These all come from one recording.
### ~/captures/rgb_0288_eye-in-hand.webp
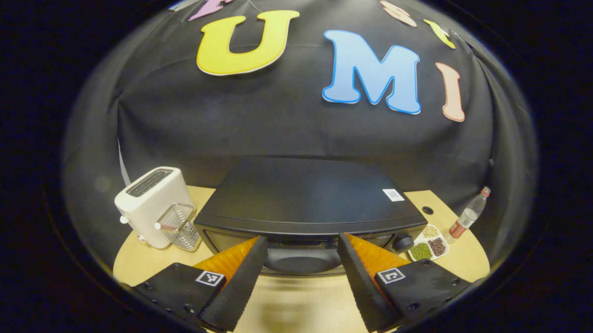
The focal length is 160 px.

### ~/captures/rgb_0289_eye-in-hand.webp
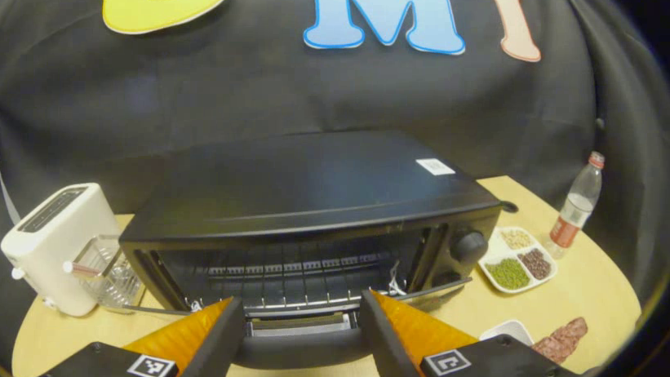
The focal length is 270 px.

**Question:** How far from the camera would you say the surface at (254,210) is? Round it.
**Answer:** 0.20 m

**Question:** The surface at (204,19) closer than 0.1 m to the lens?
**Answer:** no

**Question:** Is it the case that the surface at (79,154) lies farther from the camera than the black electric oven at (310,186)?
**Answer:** yes

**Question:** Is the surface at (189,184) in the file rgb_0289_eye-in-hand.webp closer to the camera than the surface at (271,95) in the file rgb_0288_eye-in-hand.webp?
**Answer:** yes

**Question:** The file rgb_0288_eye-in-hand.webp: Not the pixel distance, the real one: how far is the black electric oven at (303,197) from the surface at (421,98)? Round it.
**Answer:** 0.54 m

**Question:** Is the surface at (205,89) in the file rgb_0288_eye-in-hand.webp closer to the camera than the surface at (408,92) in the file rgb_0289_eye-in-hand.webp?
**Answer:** yes

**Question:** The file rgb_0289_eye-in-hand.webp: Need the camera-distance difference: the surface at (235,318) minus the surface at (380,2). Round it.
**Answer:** -0.25 m

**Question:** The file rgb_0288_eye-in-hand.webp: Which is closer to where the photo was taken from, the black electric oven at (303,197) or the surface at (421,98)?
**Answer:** the black electric oven at (303,197)

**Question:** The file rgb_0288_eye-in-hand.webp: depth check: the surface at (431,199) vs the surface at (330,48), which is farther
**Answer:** the surface at (431,199)

